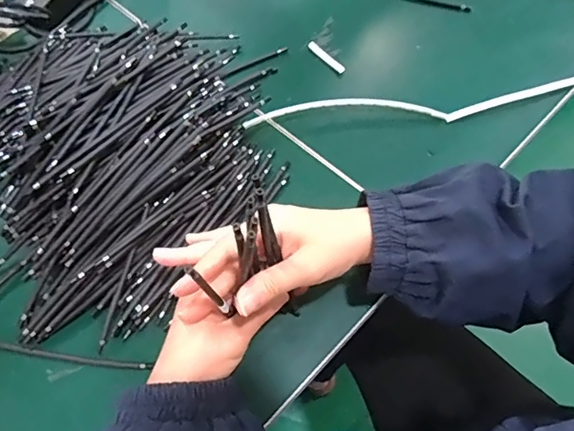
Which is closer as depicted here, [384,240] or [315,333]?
[384,240]

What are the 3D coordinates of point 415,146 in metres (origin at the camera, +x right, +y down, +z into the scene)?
(0.129, -0.069, 0.493)

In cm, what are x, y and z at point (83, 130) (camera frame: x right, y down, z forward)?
(-17.8, -7.5, 42.2)

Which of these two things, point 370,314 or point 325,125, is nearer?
point 370,314

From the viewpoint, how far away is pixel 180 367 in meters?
0.343

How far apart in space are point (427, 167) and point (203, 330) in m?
0.278

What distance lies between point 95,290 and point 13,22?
33.9 cm

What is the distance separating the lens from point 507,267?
34.2 cm

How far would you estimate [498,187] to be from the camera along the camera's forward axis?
37.3 centimetres

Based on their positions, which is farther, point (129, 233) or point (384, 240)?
point (129, 233)

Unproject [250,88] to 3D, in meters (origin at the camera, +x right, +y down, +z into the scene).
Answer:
(-0.040, -0.139, 0.533)

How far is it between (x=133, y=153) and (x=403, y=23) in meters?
0.346

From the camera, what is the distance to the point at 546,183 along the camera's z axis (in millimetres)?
379

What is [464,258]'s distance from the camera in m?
0.345

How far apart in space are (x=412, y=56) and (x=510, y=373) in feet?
1.276

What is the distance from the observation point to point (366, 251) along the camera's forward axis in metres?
0.355

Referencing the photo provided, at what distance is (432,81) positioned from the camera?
54.1 centimetres

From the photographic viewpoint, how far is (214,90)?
524 millimetres

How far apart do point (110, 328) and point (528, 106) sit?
1.483ft

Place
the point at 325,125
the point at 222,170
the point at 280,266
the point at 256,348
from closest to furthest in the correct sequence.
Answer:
the point at 280,266 < the point at 256,348 < the point at 222,170 < the point at 325,125

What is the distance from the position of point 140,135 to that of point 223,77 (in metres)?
0.157

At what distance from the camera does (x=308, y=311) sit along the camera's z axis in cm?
42.0

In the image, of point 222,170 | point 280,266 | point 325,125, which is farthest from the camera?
point 325,125
